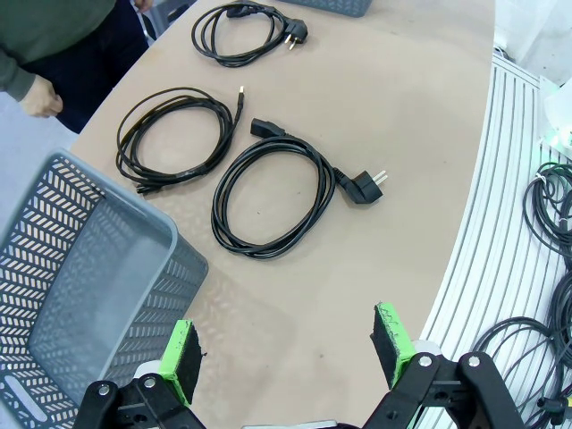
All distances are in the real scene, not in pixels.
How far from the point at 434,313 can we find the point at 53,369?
60.1 cm

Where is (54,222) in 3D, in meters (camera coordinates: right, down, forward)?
(-0.306, 0.006, 0.351)

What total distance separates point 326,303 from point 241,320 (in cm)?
10.0

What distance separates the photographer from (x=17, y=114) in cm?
161.3

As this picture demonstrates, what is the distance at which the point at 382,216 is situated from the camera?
0.385 metres

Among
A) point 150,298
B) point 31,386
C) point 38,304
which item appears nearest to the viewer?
point 150,298

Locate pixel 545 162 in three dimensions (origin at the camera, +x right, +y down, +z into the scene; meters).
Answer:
(0.564, -0.122, 0.532)

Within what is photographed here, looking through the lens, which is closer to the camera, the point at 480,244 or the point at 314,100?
the point at 314,100

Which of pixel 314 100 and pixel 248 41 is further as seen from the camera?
pixel 248 41

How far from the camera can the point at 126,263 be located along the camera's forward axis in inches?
15.26

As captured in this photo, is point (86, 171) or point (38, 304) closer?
point (86, 171)

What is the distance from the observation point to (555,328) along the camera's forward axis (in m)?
0.425

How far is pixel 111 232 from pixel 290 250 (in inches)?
9.71

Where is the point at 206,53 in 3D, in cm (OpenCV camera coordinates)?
(-12.8, -26.6, 46.3)

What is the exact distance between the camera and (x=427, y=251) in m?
0.368

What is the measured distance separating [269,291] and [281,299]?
0.016 m

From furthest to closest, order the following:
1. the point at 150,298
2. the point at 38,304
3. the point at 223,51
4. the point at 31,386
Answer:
the point at 223,51, the point at 38,304, the point at 31,386, the point at 150,298

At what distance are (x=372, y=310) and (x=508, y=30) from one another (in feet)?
4.823

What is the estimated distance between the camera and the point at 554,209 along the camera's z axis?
51.1cm

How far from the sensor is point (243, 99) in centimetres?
44.2

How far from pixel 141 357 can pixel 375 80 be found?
47.9 centimetres

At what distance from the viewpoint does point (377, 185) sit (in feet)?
1.203

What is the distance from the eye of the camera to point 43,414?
0.254 m
